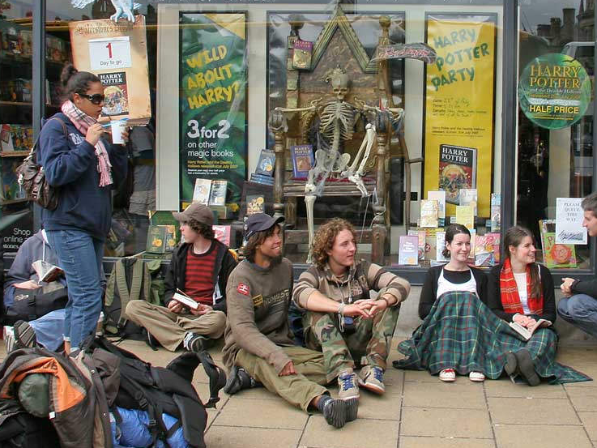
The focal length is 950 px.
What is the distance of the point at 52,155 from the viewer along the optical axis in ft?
17.8

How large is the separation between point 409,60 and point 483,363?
2865mm

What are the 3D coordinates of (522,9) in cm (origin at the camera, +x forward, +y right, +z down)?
(743, 175, -167)

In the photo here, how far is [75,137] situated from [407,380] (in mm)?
2534

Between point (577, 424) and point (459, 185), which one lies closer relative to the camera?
point (577, 424)

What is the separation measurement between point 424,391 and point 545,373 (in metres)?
0.77

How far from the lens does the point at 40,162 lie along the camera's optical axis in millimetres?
5646

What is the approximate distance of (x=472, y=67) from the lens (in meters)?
7.72

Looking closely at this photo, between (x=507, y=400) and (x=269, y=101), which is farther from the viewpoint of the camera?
(x=269, y=101)

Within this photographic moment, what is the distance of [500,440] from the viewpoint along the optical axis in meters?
4.87

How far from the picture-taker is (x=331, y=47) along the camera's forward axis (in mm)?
7789

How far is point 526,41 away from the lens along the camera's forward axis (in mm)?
7468

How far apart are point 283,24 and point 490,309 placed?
10.1 feet

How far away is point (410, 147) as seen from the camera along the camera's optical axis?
7.87 metres

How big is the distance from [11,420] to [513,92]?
16.0 ft

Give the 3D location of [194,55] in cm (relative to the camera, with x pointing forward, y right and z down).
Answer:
(793, -87, -142)

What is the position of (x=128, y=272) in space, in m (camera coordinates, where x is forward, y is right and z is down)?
(7.17, -1.29, 0.37)

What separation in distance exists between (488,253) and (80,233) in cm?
334

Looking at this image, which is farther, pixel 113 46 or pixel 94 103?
pixel 113 46

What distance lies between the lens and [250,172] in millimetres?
7944

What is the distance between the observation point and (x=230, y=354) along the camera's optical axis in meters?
5.80
